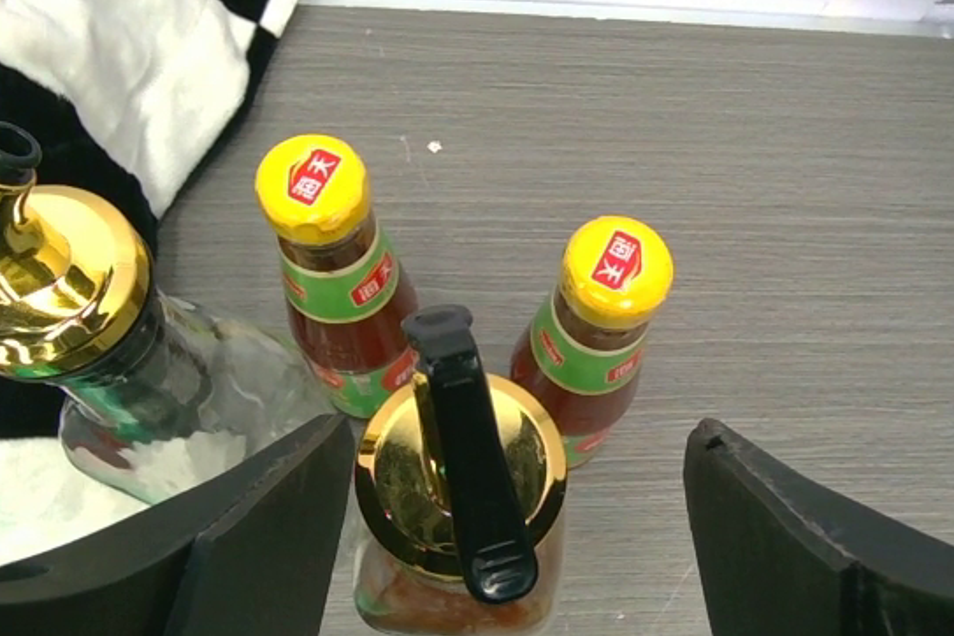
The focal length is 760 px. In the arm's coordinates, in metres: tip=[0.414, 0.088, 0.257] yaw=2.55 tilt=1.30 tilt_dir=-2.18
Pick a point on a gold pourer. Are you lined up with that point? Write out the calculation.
Gold pourer: at (25, 250)
Going straight down, the gripper lands at: (511, 435)
Offset right in the picture ≈ -0.080 m
Offset up in the picture ≈ 0.019 m
Picture right, in the arm's axes = (cos(yaw), sin(yaw)) = (cos(2.55), sin(2.55)) = (-0.830, 0.558)
Picture up, in the arm's axes = (-sin(yaw), cos(yaw)) = (-0.558, -0.830)
Move = offset right × picture right + offset up × picture up = -0.080 × (-0.830, 0.558) + 0.019 × (-0.558, -0.830) = (0.056, -0.060) m
New position = tip + move = (0.414, 0.088) + (0.056, -0.060) = (0.470, 0.028) m
Distance to move = √(0.056² + (-0.060)²) = 0.082 m
Lined up (within 0.02 m)? 0.082 ≥ 0.02, so no
